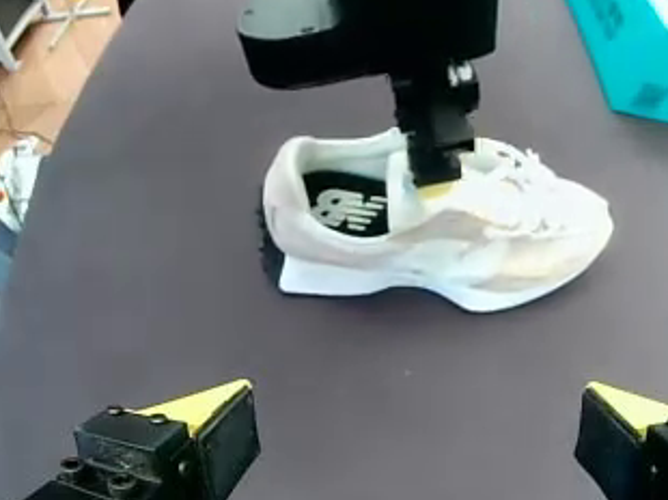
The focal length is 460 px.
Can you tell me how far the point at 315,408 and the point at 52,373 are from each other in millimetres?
232

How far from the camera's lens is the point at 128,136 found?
432 mm

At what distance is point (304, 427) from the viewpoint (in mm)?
319

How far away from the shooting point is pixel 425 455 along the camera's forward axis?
308 mm

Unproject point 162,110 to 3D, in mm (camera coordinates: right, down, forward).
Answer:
(-188, -143, 446)

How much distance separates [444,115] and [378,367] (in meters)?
0.213

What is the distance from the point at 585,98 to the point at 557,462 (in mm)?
415

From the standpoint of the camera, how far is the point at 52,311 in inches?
13.87

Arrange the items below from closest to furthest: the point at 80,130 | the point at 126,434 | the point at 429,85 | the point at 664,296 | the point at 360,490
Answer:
the point at 126,434 → the point at 429,85 → the point at 360,490 → the point at 664,296 → the point at 80,130

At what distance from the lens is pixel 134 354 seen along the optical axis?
1.115 feet

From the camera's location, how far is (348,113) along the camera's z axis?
444mm

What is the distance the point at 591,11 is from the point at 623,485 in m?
0.625

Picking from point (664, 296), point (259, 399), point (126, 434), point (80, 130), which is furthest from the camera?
point (80, 130)

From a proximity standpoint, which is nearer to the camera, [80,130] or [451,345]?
[451,345]

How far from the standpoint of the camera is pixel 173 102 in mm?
452

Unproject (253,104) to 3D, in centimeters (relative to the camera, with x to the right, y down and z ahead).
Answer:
(-8.7, -14.8, 44.9)

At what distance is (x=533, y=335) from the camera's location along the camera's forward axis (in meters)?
0.345

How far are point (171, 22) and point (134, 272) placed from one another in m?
0.344

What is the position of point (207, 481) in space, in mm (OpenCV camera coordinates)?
(-29, 49, 86)

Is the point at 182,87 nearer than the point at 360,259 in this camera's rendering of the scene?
No

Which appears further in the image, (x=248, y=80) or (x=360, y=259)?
(x=248, y=80)

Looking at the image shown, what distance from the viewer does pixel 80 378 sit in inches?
12.94

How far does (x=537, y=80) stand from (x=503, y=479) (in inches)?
17.12
